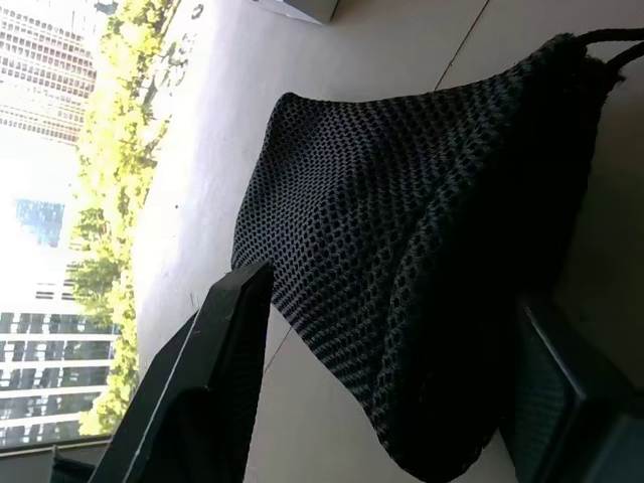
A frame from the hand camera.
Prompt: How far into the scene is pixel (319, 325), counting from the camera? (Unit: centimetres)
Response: Around 11.5 centimetres.

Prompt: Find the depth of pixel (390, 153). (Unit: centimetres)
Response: Roughly 12.0 centimetres from the viewpoint.

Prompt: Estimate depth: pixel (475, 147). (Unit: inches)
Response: Depth: 3.5 inches.

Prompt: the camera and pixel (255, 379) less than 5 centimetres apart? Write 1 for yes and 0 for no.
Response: 0

